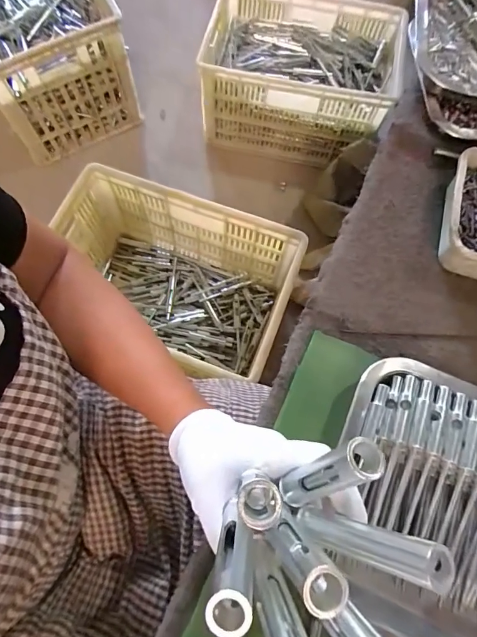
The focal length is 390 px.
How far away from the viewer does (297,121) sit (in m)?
0.98

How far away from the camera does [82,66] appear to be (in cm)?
88.0

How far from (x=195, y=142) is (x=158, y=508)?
1.11 metres

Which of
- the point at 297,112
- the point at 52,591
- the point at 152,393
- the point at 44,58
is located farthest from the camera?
the point at 297,112

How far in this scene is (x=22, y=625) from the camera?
38.3cm

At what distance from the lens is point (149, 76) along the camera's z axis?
45.71 inches

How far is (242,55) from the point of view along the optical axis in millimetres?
972

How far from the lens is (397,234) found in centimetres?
40.3

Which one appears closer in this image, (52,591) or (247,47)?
(52,591)

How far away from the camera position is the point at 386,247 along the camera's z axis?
1.303 feet

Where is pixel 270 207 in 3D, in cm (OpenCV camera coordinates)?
(8.8, -31.5, 109.6)

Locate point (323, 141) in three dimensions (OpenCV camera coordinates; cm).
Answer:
(22.0, -46.2, 101.2)

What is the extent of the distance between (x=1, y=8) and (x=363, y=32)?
895 millimetres

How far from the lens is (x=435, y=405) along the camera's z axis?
0.30 meters

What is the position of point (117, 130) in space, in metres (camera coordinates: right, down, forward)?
(-0.335, -0.522, 1.055)

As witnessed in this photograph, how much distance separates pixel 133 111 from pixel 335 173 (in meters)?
0.56

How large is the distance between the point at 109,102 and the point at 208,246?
1.580ft

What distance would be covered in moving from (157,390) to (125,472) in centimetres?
16.2

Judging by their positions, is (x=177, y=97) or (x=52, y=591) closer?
(x=52, y=591)

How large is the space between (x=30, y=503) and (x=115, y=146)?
1099mm

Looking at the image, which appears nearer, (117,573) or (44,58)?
(117,573)

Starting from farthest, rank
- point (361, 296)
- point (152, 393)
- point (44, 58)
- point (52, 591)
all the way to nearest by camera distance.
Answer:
point (44, 58) > point (52, 591) > point (361, 296) > point (152, 393)

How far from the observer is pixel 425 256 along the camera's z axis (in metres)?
0.40
